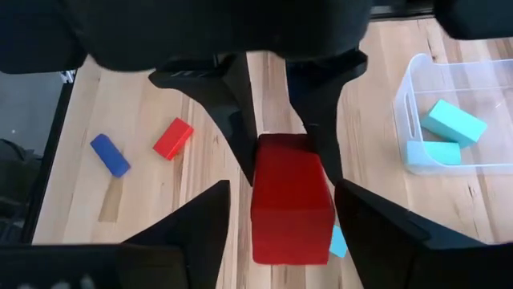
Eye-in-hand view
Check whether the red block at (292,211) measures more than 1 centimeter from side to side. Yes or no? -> yes
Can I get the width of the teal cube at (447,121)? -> I'd say 3.8 centimeters.
